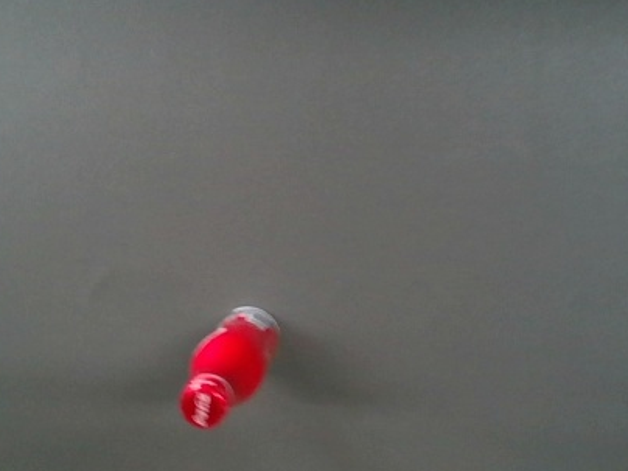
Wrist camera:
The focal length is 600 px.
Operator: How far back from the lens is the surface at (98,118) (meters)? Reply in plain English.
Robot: The distance from the camera to the surface at (98,118) is 0.510 metres.
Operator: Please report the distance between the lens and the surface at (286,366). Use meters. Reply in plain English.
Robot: The surface at (286,366) is at a depth of 0.522 metres.
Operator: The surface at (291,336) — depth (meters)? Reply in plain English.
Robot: The estimated depth of the surface at (291,336) from the camera is 0.520 metres.
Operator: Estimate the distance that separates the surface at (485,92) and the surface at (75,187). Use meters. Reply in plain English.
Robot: The actual distance between the surface at (485,92) and the surface at (75,187) is close to 0.355 metres.
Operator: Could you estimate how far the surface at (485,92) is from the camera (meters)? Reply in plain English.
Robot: The estimated depth of the surface at (485,92) from the camera is 0.505 metres.
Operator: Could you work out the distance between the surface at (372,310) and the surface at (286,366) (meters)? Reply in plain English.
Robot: As the crow flies, the surface at (372,310) to the surface at (286,366) is 0.090 metres.
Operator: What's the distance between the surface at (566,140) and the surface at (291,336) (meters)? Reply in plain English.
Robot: The vector from the surface at (566,140) to the surface at (291,336) has a length of 0.280 metres.
